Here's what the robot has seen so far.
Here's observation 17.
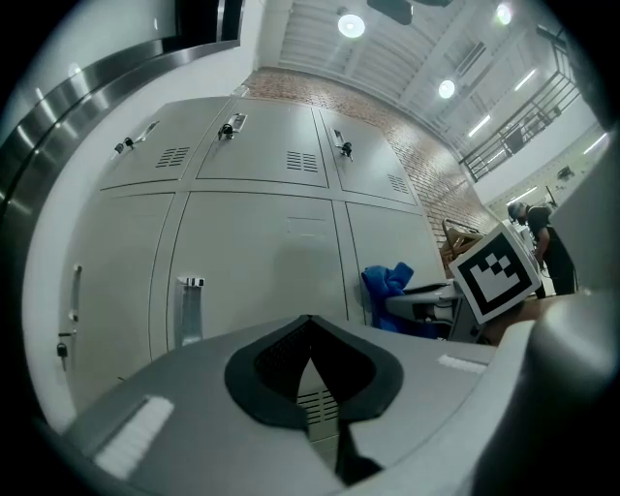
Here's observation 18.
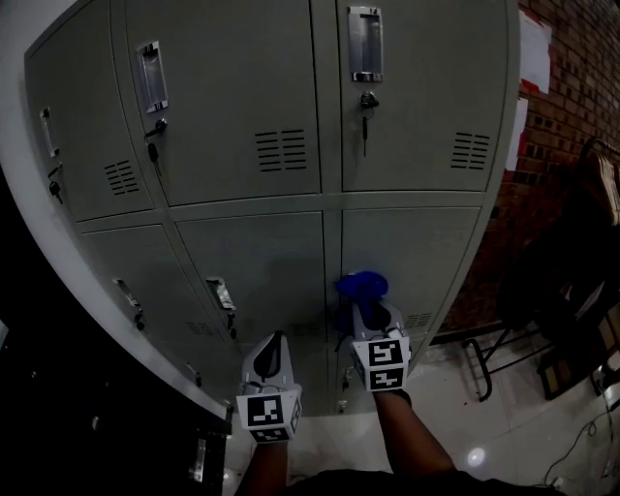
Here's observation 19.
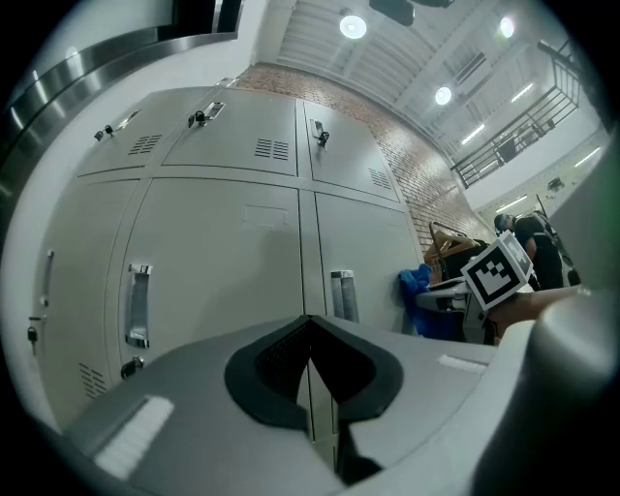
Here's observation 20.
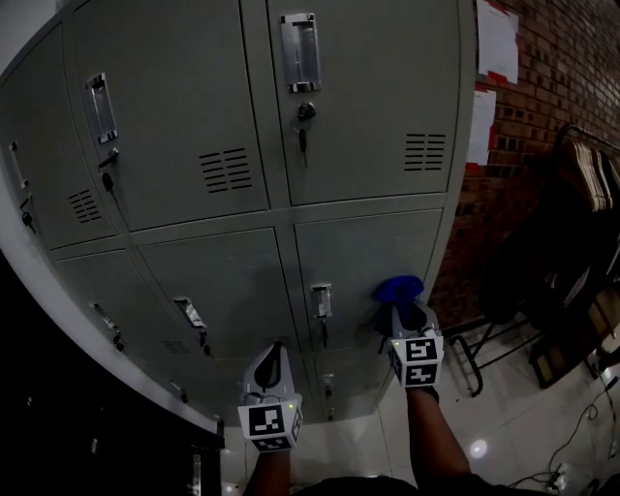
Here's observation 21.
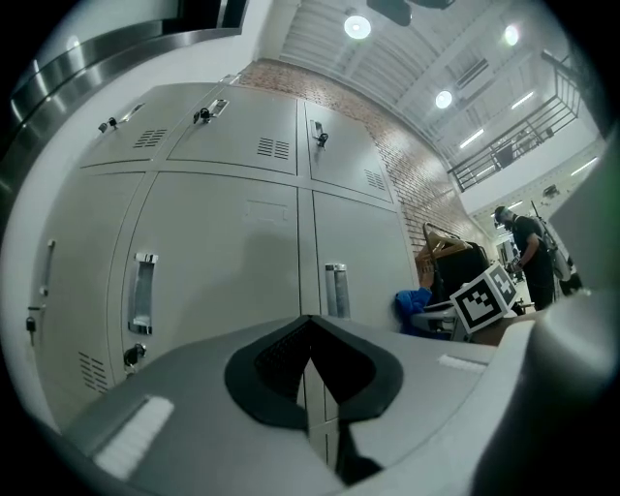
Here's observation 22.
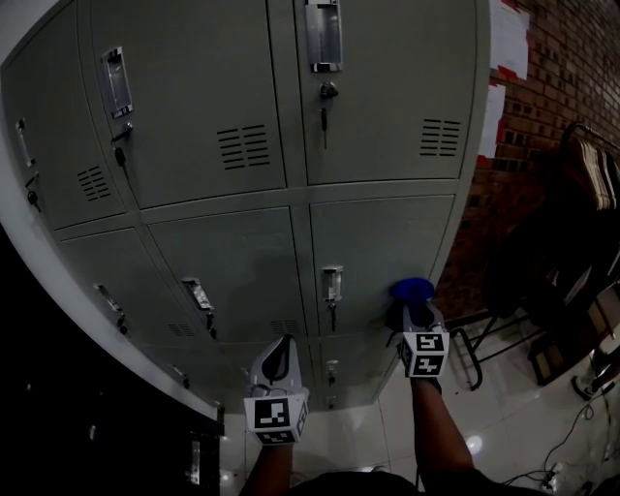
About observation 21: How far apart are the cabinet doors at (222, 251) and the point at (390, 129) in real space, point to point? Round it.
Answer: 141 inches
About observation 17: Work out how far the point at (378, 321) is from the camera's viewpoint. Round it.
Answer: 8 inches
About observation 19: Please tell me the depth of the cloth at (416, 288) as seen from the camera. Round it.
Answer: 9 inches
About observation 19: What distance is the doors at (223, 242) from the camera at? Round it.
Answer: 7 inches
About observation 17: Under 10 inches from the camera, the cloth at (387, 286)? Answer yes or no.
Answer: yes
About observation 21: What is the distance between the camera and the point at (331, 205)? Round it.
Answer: 11 inches
